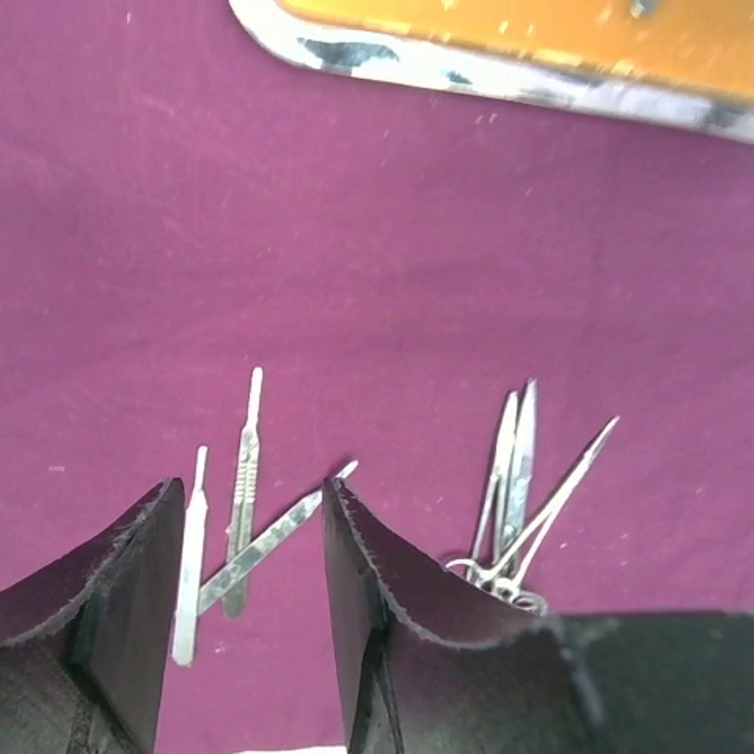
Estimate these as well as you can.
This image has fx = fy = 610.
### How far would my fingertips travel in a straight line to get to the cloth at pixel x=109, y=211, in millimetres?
Estimated at 148 millimetres.

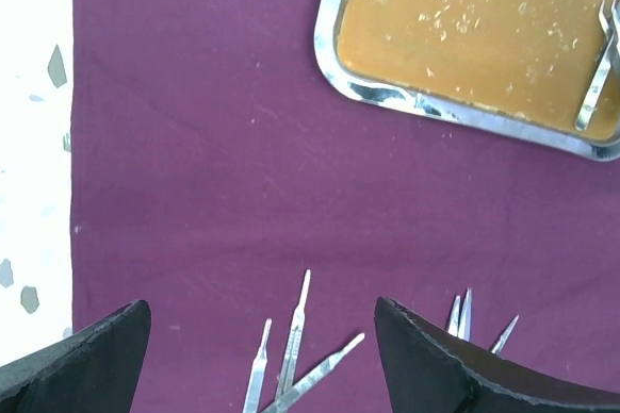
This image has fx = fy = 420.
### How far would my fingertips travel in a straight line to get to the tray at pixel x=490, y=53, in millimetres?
Estimated at 259 millimetres.

